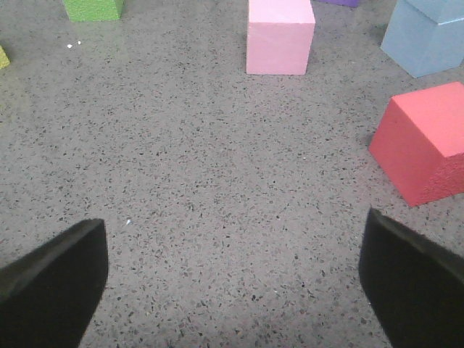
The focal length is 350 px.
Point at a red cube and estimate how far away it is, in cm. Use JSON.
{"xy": [417, 141], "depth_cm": 24.9}
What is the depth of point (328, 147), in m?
0.31
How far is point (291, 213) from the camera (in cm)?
26.9
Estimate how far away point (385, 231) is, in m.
0.09
